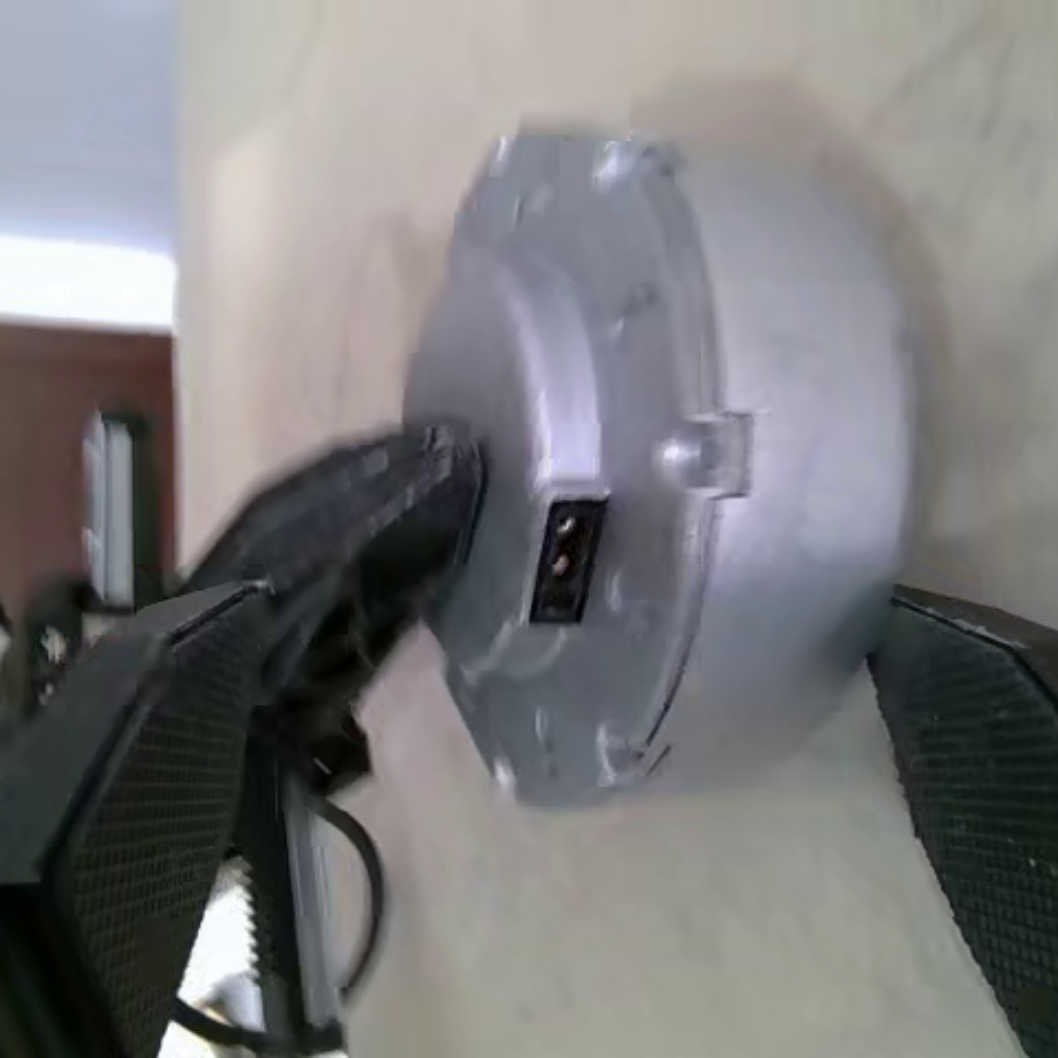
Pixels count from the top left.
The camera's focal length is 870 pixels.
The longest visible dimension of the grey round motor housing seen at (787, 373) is 70mm.
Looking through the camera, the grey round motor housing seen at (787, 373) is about 81mm away.
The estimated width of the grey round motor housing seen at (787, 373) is 50mm.
